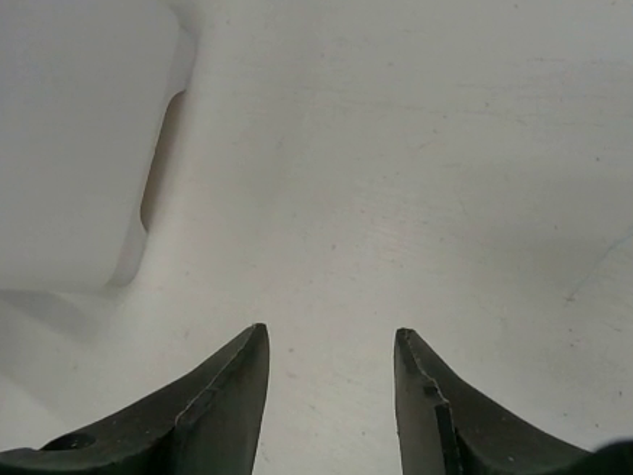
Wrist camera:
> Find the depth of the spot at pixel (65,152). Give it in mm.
I'd estimate 388 mm.
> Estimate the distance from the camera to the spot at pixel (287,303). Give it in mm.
The camera is 357 mm from the spot at pixel (287,303).
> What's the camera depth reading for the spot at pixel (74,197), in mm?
About 402 mm.
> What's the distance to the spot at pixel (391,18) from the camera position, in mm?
355 mm.
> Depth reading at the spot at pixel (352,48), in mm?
I'd estimate 369 mm.
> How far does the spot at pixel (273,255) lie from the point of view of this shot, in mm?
Maybe 374 mm.
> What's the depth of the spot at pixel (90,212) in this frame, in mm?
Somewhere near 414 mm.
